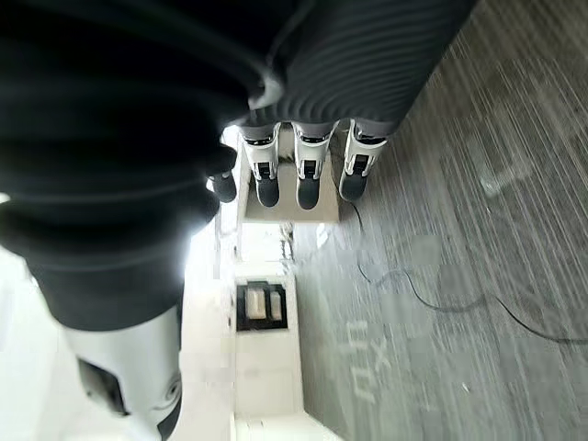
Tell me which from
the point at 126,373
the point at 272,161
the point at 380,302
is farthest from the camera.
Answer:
the point at 380,302

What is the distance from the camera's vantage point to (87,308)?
0.247 ft

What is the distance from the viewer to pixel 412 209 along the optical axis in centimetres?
117.9

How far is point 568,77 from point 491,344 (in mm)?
706

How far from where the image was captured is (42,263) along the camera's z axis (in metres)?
0.064

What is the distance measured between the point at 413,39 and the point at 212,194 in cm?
6.6

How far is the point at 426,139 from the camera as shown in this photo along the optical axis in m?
1.093

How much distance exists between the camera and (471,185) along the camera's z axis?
885 millimetres

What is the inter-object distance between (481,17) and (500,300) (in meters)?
0.850

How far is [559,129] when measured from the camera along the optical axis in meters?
0.641

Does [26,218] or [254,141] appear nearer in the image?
[26,218]

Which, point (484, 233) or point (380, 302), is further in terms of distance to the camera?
point (380, 302)

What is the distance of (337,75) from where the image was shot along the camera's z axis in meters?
0.079

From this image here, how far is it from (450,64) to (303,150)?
1.116 m

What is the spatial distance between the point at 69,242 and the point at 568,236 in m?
0.894

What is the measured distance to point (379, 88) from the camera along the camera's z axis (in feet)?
0.284

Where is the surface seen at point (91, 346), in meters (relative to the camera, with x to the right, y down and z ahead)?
(-0.057, 0.033, 0.085)

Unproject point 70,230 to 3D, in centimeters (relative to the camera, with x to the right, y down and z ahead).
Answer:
(-4.7, -0.1, 6.3)

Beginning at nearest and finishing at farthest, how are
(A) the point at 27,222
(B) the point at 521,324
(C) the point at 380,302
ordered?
(A) the point at 27,222, (B) the point at 521,324, (C) the point at 380,302

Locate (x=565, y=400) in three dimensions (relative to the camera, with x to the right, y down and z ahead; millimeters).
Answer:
(649, 374, 619)

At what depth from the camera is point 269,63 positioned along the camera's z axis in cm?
6.7

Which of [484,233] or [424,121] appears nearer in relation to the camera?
[484,233]

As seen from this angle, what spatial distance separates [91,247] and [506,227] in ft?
3.184
